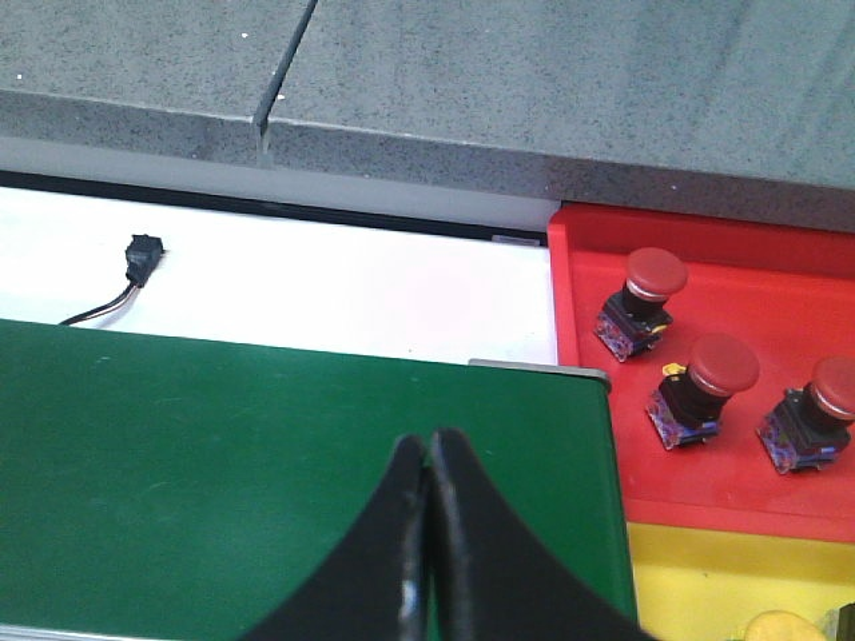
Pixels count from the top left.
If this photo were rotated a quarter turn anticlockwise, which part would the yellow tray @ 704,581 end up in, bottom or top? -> top
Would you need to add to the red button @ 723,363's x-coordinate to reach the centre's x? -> no
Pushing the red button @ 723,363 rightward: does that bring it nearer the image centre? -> no
